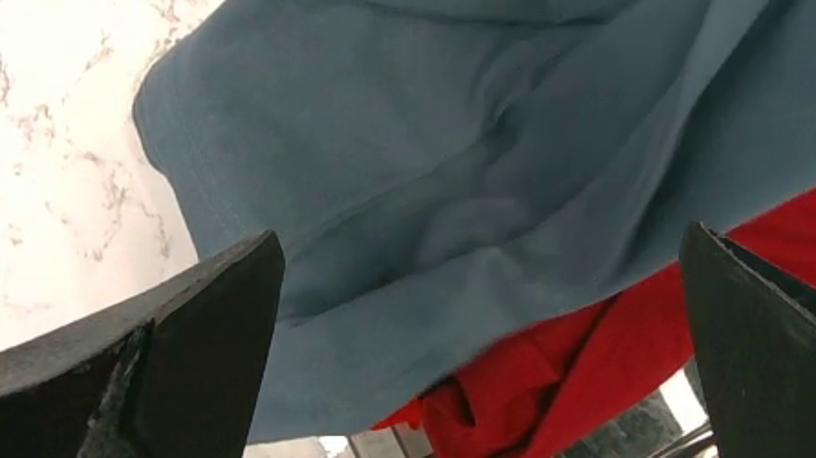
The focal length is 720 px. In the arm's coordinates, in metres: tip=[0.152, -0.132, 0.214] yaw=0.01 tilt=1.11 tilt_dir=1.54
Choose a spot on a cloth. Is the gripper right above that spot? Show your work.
Cloth: at (551, 19)
Where the gripper would land: (448, 295)
Gap right in the picture ≈ 0.037 m
Gap up in the picture ≈ 0.102 m
Picture right, in the arm's axes = (cos(yaw), sin(yaw)) = (cos(0.01), sin(0.01)) = (1.000, 0.010)
Picture up, in the arm's axes = (-sin(yaw), cos(yaw)) = (-0.010, 1.000)
Move = gap right * picture right + gap up * picture up = 0.037 * (1.000, 0.010) + 0.102 * (-0.010, 1.000) = (0.036, 0.102) m
Goal = tip + move = (0.152, -0.132) + (0.036, 0.102) = (0.188, -0.030) m
Distance to move = sqrt(0.036^2 + 0.102^2) = 0.108 m
Lined up (within 0.02 m)? 0.108 >= 0.02, so no
